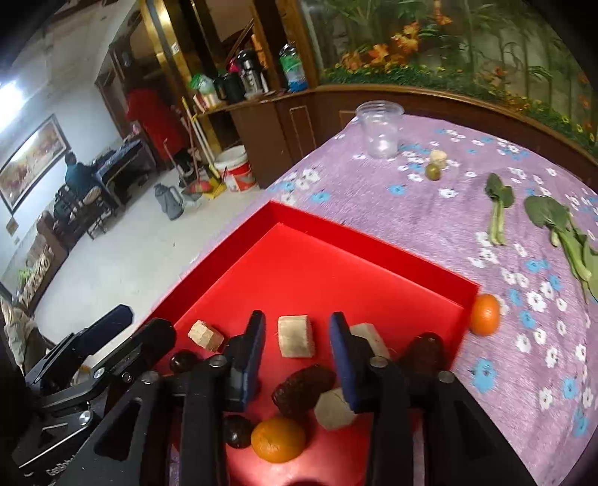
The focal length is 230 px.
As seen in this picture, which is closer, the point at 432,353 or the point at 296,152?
the point at 432,353

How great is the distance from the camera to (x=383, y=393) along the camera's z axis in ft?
0.198

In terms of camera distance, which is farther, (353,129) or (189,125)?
(189,125)

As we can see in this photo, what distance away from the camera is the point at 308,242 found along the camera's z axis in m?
0.239

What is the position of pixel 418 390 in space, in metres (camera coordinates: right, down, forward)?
(0.045, 0.048, 0.065)

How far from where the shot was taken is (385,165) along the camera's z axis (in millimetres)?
321

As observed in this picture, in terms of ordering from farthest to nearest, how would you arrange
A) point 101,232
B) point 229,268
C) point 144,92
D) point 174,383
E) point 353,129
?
point 101,232 > point 144,92 > point 353,129 > point 229,268 > point 174,383

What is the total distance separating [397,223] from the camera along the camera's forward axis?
0.235m

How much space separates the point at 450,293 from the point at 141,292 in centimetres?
179.0

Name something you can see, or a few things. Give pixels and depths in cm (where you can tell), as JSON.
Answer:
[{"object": "clear plastic cup", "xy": [381, 128]}, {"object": "small green fruit", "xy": [433, 172], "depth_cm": 26.2}, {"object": "red tray", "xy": [372, 242], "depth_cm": 18.9}]

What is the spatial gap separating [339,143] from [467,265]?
0.315 metres

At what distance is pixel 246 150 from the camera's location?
154.3cm

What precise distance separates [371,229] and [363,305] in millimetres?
95

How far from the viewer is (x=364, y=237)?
19.2 cm

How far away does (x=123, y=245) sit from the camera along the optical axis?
193.3cm

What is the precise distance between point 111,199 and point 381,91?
3540 millimetres

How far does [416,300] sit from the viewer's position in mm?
172

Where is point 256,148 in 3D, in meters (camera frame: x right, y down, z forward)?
(-0.277, -0.771, 1.480)
